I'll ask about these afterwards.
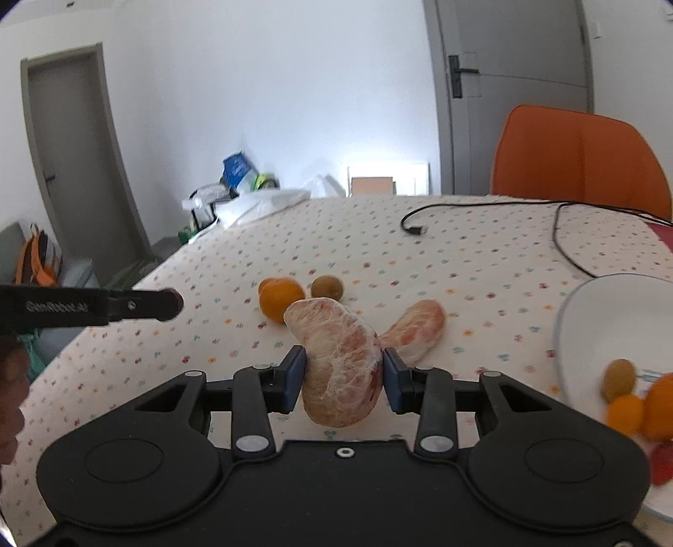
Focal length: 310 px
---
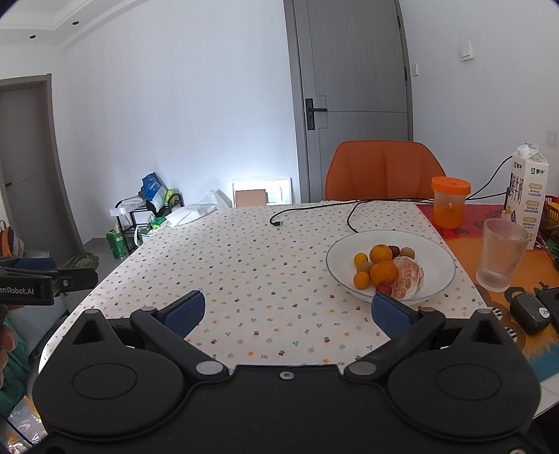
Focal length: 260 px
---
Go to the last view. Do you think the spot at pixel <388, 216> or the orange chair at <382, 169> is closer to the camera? The spot at pixel <388, 216>.
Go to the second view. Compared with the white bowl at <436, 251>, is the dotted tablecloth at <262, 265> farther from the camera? yep
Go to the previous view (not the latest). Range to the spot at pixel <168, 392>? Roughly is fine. Somewhere near 0.08 meters.
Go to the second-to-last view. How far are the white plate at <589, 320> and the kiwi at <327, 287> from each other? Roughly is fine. About 0.21 meters.
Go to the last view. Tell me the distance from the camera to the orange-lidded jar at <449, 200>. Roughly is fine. Depth: 0.52 meters.
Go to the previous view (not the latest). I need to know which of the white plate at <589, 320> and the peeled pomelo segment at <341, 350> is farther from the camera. Looks like the white plate.
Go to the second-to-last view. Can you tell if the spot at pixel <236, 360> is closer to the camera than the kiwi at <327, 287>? yep
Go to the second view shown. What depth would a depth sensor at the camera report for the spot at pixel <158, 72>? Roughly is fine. I'd say 1.68 meters.
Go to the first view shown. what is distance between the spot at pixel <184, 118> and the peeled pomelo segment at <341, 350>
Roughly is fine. About 2.42 meters, straight-line.
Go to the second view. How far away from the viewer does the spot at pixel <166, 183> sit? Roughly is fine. Looks like 2.08 meters.
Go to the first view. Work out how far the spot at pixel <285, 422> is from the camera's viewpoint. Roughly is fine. About 0.18 meters.
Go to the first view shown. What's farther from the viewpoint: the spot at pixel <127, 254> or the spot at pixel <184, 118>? The spot at pixel <127, 254> is the farther one.
